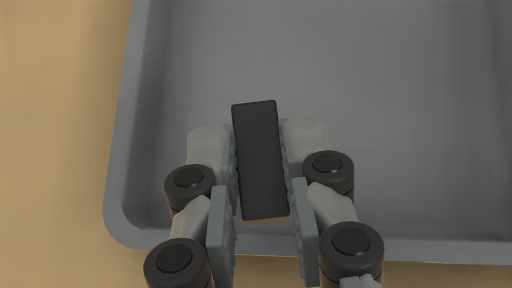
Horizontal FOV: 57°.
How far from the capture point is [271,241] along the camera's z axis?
16.8 cm

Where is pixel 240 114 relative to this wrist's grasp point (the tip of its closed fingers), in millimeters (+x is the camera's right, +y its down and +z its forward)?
(-6, -17, 13)

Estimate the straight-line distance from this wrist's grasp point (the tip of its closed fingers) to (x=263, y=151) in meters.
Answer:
0.011

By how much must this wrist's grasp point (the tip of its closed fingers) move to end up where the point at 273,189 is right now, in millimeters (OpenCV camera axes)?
(4, 5, 5)

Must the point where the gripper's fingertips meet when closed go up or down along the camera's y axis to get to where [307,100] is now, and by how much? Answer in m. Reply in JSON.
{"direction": "up", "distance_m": 0.027}

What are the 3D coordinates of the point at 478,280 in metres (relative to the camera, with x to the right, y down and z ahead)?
(0.088, 0.054, 0.187)

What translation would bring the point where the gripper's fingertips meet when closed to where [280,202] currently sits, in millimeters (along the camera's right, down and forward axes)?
(6, 9, 4)

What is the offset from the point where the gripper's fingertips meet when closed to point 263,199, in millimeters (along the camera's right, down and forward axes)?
(1, 8, 4)

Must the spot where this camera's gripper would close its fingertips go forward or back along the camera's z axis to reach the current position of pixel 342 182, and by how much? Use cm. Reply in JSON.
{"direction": "back", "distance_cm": 2.0}

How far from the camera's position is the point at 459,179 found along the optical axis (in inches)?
7.72

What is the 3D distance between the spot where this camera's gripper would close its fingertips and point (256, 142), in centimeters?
1.3

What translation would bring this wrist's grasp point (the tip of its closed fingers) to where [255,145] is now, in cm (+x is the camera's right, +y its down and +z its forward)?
(-0.1, -0.7, 0.9)

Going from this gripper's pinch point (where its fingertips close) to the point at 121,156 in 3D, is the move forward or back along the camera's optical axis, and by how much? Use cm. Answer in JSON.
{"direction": "forward", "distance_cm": 5.1}

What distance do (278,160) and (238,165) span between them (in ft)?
0.039

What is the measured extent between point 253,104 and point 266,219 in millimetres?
35

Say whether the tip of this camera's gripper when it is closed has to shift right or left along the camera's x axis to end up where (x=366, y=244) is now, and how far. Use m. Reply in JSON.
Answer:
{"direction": "right", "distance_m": 0.020}

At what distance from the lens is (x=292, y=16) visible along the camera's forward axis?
0.739 ft

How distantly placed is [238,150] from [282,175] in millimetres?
15

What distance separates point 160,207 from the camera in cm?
19.9

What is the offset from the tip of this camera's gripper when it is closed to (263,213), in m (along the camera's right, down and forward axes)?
(0.001, 0.012, 0.003)
